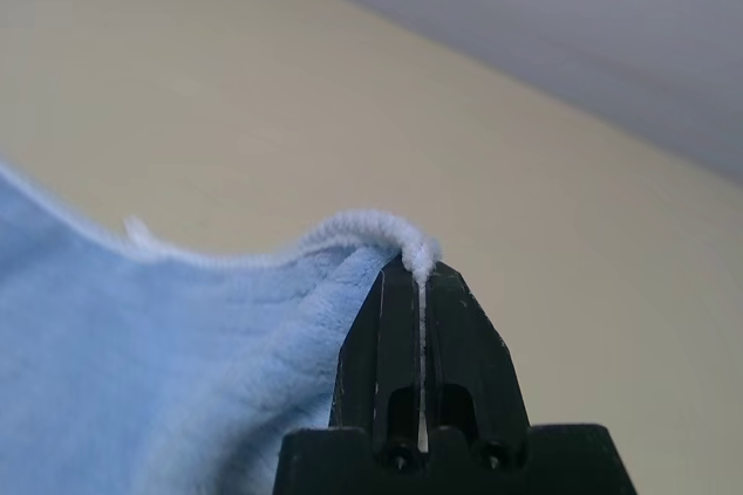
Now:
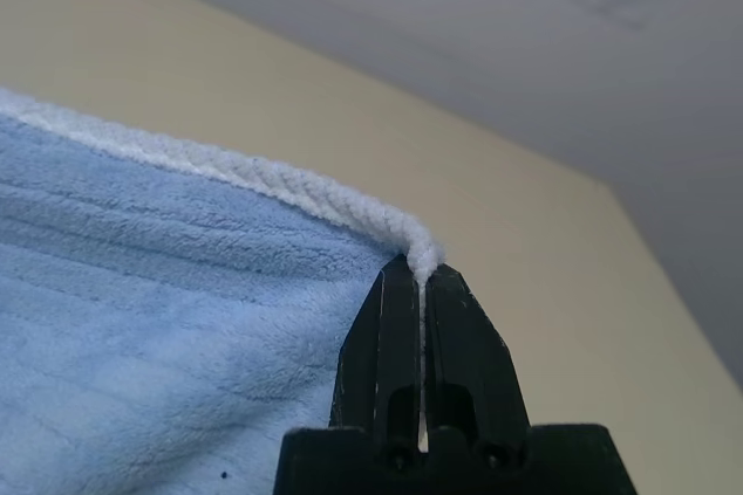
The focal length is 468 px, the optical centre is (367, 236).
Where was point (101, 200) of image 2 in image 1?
hidden
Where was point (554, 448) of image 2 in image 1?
on the gripper
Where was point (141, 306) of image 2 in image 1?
hidden
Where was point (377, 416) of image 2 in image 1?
on the gripper
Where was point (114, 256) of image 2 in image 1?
hidden
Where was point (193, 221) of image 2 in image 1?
hidden
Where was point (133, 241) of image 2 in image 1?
hidden
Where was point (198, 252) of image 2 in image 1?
hidden
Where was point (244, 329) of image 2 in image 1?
hidden
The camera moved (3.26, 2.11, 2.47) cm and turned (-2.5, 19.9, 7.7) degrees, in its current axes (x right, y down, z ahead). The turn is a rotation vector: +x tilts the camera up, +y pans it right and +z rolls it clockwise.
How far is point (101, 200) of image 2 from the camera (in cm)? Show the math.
Match in image 1: hidden, so can't triangulate
Estimated depth ~ 14.7 cm
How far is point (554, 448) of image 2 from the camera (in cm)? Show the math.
Match in image 1: it moves with the camera, so can't triangulate
Estimated depth ~ 6.3 cm
